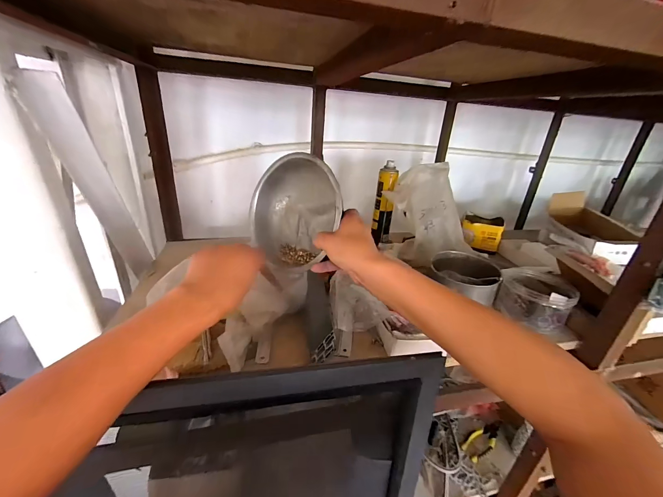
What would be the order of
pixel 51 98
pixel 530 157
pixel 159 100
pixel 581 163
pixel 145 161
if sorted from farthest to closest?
1. pixel 581 163
2. pixel 530 157
3. pixel 145 161
4. pixel 159 100
5. pixel 51 98

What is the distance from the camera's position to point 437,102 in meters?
0.95

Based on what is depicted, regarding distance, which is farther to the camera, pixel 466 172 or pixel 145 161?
pixel 466 172

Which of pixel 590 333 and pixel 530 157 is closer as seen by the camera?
pixel 590 333

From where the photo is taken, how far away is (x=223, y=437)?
677 millimetres

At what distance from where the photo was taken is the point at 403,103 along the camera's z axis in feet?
3.16

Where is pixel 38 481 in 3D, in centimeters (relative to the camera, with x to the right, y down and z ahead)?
(-17.6, 13.9, 17.0)

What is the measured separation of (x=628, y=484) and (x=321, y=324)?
0.33 meters

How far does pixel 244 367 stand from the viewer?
0.40 metres

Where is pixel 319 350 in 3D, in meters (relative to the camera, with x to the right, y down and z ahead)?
(-0.017, 0.144, 0.402)

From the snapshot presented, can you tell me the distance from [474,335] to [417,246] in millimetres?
451

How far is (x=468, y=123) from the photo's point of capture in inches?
46.71

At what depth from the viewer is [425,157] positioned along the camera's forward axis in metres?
1.00

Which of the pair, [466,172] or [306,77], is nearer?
[306,77]

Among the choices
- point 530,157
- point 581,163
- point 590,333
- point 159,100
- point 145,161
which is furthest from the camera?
point 581,163

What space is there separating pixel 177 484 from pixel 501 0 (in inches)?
36.31

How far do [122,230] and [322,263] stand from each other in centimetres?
45.2

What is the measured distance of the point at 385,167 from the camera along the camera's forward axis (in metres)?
0.75

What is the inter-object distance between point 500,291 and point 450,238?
0.634ft

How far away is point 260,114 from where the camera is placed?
867 mm

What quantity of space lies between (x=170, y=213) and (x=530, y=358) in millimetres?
835

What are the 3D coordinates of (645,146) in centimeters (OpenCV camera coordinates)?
(118.4, -38.3, 106.9)

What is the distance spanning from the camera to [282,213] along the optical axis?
1.677 feet
